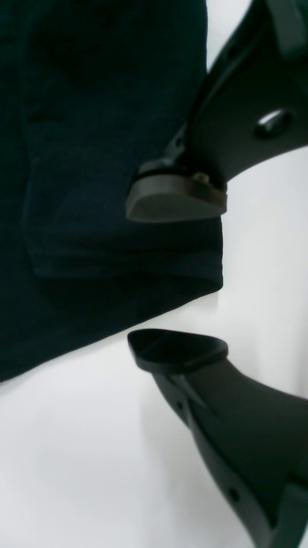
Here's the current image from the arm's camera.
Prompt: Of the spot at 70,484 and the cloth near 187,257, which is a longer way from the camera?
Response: spot at 70,484

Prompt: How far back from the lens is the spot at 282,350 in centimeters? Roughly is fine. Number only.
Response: 20

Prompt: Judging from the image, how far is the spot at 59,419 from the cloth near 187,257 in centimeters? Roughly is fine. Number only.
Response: 17

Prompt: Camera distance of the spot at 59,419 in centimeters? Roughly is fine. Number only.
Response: 19

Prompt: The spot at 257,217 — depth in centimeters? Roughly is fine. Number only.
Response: 18

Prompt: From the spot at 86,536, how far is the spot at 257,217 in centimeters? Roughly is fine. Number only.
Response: 33

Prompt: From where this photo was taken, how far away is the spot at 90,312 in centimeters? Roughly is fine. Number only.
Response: 18

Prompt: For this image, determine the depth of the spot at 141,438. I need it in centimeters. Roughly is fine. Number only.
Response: 20

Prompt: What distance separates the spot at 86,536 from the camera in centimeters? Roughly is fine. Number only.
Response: 21

